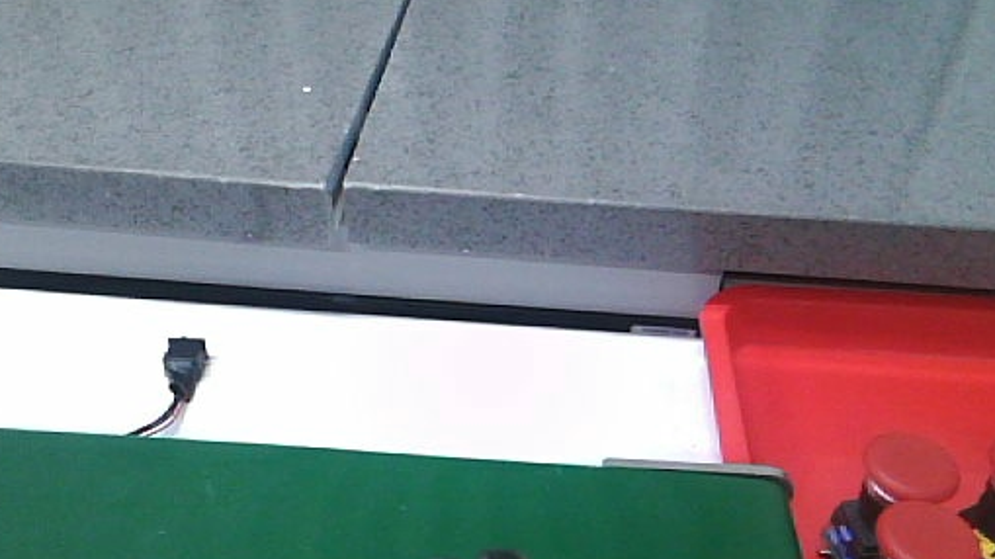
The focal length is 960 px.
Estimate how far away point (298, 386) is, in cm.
53.9
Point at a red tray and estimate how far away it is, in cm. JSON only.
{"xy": [820, 372], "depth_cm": 55.4}
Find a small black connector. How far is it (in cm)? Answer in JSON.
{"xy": [186, 358], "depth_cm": 53.6}
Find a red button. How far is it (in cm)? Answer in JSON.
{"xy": [929, 548], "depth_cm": 36.6}
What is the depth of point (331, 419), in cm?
52.2
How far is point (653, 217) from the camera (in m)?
0.514
